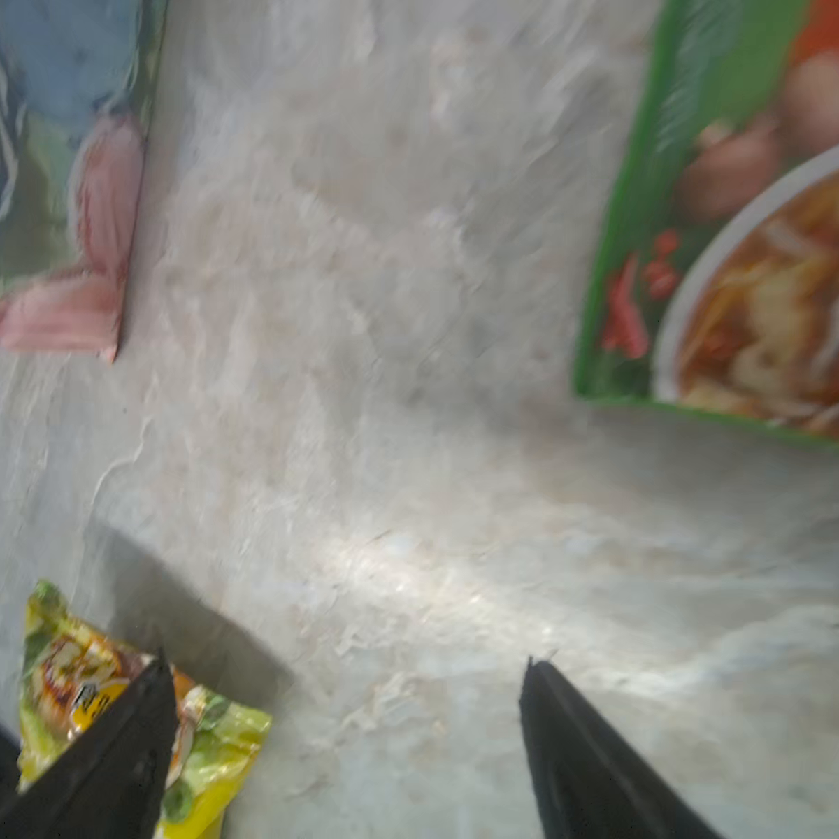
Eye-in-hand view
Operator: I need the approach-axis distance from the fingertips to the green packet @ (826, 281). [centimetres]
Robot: 4.4 centimetres
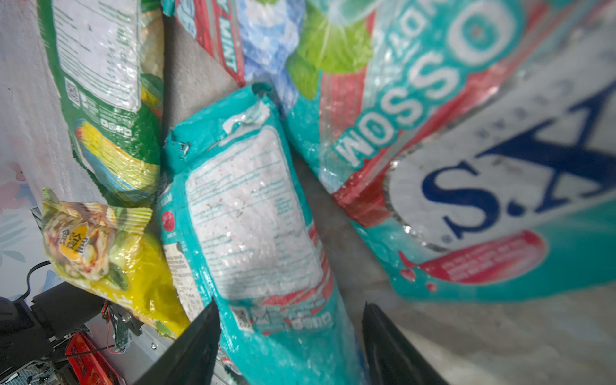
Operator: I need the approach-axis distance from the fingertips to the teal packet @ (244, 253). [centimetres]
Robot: 0.5 centimetres
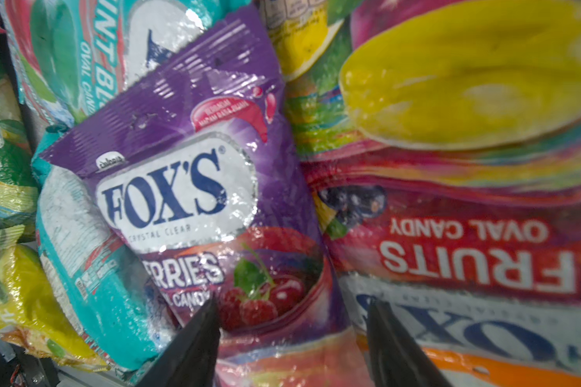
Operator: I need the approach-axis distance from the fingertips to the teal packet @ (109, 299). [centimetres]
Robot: 3.6 centimetres
